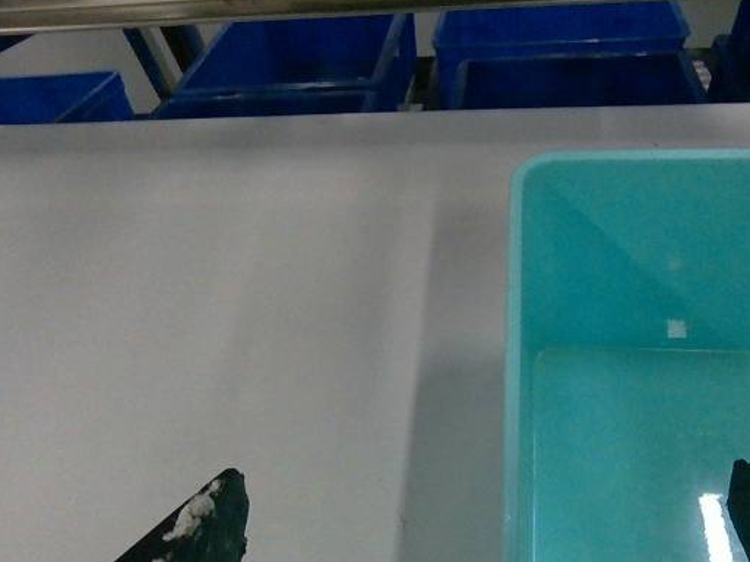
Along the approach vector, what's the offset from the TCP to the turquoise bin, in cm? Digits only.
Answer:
13.0
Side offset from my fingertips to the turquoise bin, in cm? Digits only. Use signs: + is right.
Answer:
9.5
